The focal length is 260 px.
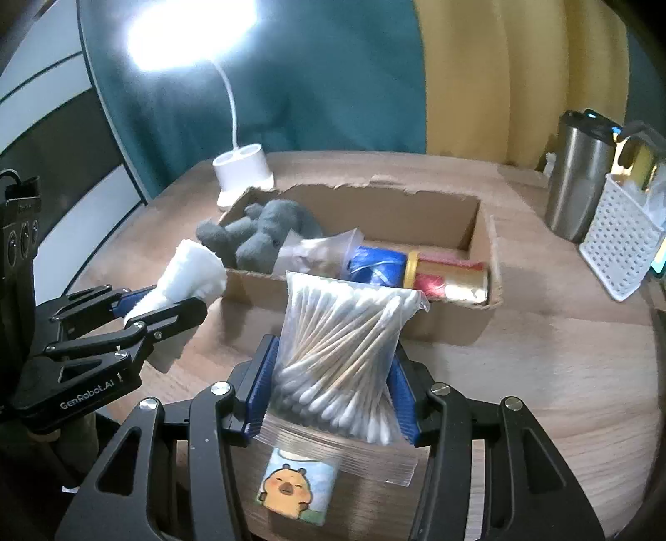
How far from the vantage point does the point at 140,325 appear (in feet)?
0.338

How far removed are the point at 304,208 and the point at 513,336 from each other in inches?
9.87

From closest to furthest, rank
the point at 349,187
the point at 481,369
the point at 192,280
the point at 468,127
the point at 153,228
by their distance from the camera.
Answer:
1. the point at 192,280
2. the point at 481,369
3. the point at 349,187
4. the point at 468,127
5. the point at 153,228

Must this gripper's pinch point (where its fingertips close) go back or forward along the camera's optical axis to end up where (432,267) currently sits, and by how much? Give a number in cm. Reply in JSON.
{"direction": "forward", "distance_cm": 4.4}

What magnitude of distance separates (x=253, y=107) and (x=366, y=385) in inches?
22.89

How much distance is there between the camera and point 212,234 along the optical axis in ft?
0.753

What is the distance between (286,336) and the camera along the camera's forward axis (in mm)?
118

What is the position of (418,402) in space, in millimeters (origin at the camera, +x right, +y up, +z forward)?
(28, -41, 70)

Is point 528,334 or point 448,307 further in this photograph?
point 528,334

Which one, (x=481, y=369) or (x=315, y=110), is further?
(x=315, y=110)

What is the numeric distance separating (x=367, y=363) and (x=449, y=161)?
451 mm

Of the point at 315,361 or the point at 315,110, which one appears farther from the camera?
the point at 315,110

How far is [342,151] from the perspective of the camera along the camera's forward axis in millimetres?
497

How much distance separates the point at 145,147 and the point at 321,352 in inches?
27.45

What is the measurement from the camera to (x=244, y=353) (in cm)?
21.8

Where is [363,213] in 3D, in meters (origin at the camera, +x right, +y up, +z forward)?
(0.036, 0.061, 0.263)

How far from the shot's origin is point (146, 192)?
533mm

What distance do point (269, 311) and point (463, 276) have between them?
17.5 centimetres

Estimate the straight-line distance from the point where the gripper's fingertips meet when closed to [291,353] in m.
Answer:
0.026

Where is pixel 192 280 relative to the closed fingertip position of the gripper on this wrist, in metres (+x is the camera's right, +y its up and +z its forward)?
(-0.085, 0.031, 0.012)

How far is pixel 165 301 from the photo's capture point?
0.433ft

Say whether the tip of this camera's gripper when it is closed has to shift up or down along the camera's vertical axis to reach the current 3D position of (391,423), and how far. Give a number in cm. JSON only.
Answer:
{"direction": "down", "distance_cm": 2.6}

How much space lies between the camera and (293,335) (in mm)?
116

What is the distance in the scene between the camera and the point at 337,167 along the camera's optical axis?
0.442 meters

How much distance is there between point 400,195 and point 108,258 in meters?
0.558

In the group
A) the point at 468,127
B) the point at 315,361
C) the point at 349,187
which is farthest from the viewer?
the point at 468,127

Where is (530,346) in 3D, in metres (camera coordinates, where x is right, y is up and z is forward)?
(0.177, -0.066, 0.167)
